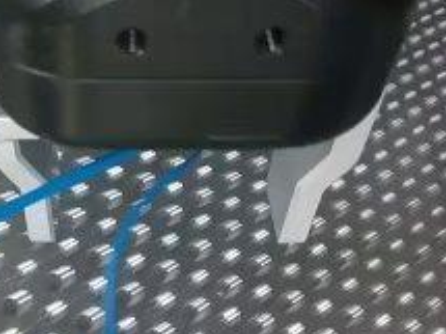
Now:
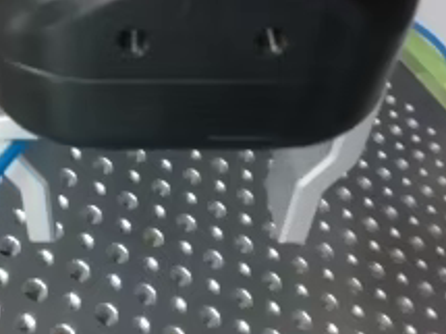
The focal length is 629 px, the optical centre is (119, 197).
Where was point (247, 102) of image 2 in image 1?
on the gripper
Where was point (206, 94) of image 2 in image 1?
on the gripper
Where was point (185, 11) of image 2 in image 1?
on the gripper
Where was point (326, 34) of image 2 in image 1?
on the gripper
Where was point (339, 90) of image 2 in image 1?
on the gripper
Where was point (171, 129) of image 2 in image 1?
on the gripper
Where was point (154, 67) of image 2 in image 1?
on the gripper
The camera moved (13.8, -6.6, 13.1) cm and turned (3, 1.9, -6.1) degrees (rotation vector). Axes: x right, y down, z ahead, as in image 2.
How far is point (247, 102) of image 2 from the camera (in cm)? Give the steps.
Same point in image 1: it moves with the camera, so can't triangulate
Estimated depth ≈ 8.6 cm
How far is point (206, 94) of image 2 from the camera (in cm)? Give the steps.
Same point in image 1: it moves with the camera, so can't triangulate
Estimated depth ≈ 8.4 cm
